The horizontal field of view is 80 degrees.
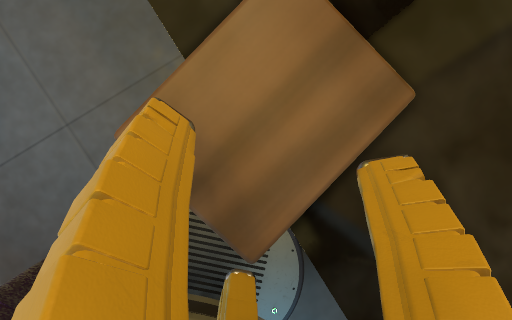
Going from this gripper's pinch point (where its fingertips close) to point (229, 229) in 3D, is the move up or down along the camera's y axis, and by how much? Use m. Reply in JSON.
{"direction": "down", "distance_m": 0.019}

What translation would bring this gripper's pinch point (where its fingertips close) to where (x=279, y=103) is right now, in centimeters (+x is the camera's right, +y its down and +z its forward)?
(1.0, -5.0, 3.1)

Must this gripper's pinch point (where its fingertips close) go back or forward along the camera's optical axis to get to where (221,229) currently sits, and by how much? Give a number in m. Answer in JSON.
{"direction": "forward", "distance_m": 0.032}

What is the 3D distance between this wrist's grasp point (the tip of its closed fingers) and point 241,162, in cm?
3.8

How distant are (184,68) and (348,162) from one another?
0.103 meters

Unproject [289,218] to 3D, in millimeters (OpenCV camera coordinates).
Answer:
(19, 32, 169)

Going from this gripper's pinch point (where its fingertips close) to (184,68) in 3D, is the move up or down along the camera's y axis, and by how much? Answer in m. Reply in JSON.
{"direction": "up", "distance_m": 0.068}

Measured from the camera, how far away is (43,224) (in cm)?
120.8

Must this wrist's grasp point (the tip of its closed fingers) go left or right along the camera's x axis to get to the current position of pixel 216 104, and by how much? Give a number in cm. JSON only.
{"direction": "left", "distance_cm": 2.4}

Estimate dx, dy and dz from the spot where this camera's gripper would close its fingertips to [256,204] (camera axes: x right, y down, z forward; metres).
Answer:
(-0.003, 0.005, 0.033)

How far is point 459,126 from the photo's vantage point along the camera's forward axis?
0.190m

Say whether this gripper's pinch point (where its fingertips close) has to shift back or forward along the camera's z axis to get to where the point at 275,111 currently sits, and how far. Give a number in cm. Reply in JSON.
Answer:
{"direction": "forward", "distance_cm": 3.1}

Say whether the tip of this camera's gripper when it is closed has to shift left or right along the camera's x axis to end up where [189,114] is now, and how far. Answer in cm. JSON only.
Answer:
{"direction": "left", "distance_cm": 3.9}

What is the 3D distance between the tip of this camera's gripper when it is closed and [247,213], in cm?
3.5

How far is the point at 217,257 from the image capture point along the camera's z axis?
1.005 meters

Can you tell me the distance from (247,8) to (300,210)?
113mm

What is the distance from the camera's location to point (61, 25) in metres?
1.177

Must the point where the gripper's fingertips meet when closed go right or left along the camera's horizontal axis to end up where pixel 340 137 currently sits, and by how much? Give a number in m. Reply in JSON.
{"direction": "right", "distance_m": 0.044}

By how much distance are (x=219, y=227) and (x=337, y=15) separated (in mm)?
132

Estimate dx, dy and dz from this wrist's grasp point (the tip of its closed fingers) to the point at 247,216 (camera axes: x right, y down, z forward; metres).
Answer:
(-0.008, 0.012, 0.033)
